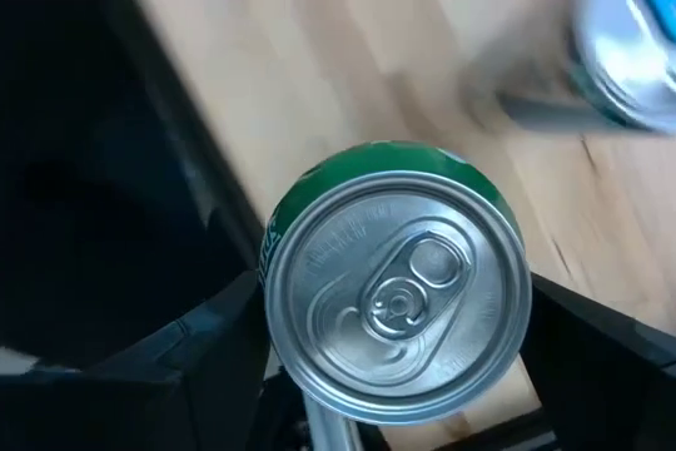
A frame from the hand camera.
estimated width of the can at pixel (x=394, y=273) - 5.9 centimeters
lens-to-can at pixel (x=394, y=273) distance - 9.1 centimeters
